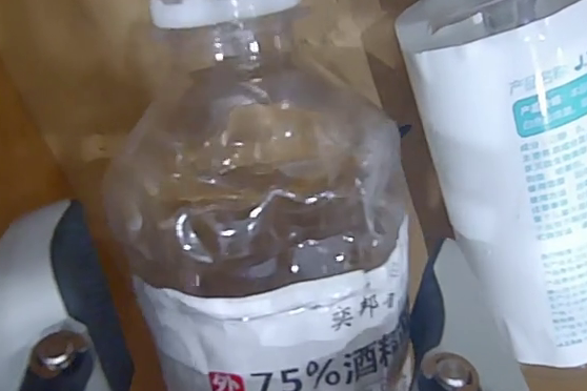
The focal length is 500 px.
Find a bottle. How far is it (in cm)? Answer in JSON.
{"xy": [258, 183], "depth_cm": 9.5}
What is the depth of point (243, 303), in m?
0.099
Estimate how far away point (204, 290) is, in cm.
9.9
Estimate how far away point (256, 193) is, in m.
0.095
